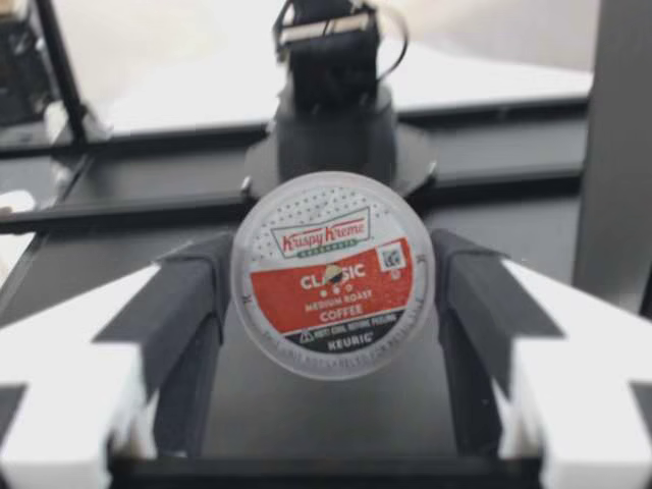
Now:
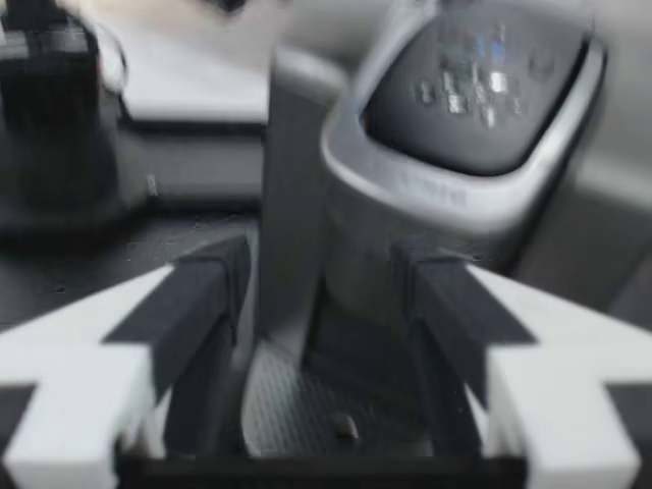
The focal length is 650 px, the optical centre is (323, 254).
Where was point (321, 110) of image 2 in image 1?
out of view
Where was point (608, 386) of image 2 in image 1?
on the gripper
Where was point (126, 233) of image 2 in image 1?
hidden
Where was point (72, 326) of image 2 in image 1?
on the gripper
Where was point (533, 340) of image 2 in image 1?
on the gripper
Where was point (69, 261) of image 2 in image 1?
hidden
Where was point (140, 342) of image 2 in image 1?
on the gripper
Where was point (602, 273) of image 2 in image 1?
out of view
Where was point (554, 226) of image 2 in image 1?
out of view
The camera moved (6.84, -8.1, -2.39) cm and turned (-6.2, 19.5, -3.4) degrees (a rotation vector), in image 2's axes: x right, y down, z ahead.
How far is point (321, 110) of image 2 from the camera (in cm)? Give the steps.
In image 1: out of view, so can't triangulate
Estimated depth ≈ 36.8 cm
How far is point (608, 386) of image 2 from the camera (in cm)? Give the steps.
In image 1: it moves with the camera, so can't triangulate
Estimated depth ≈ 6.3 cm
